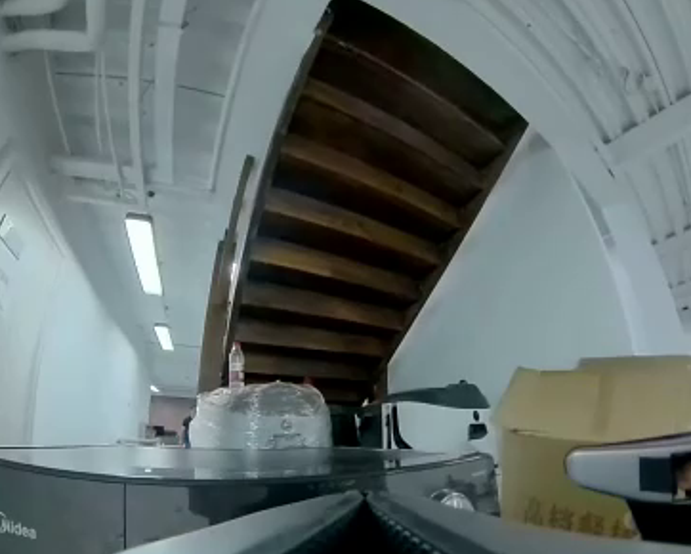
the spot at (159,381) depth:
3.76 metres
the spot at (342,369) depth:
2.19 metres
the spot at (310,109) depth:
1.31 metres
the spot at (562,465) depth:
0.50 metres
